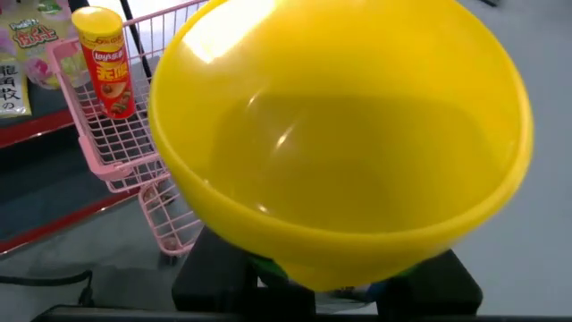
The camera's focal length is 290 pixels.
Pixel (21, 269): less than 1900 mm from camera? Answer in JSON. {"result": true}
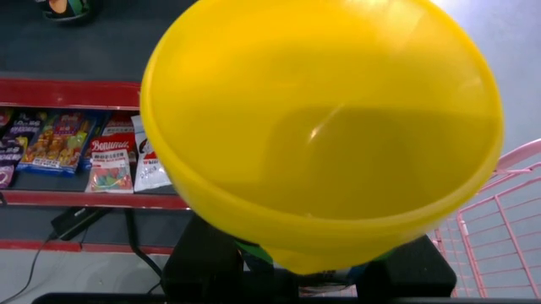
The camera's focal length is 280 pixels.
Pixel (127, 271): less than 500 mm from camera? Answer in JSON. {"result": false}
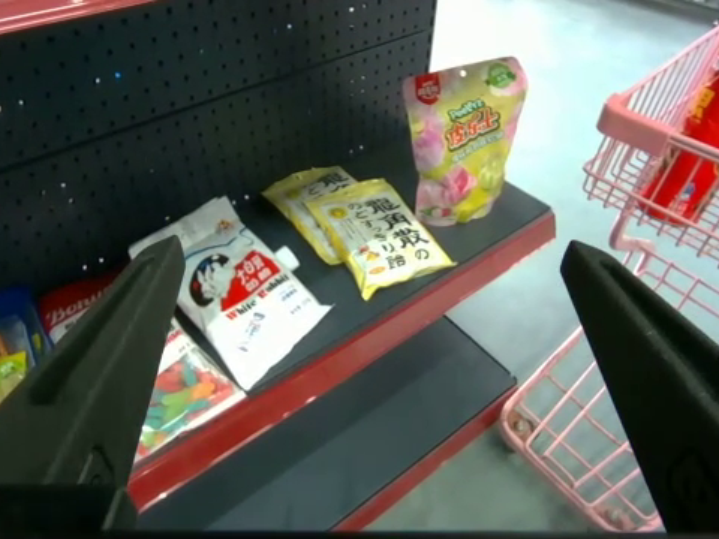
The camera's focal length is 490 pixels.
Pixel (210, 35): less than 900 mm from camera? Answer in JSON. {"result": true}
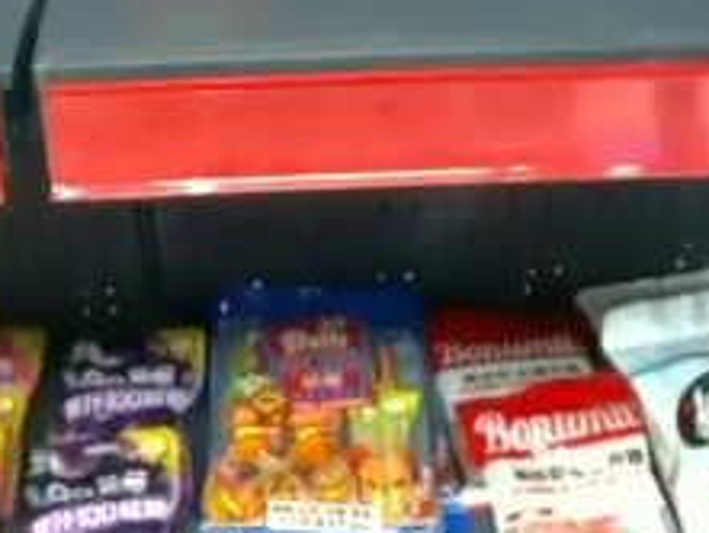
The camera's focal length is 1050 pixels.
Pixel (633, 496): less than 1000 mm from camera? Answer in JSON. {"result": true}
